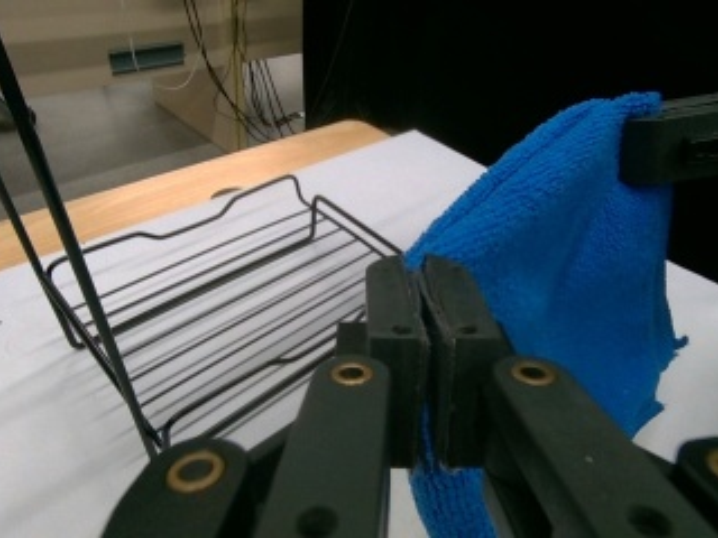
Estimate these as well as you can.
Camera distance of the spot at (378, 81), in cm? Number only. 146.8
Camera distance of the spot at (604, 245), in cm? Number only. 17.2
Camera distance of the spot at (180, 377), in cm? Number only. 30.0
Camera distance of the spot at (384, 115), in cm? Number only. 152.3
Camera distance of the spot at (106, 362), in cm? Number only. 26.6
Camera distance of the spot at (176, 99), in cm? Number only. 184.6
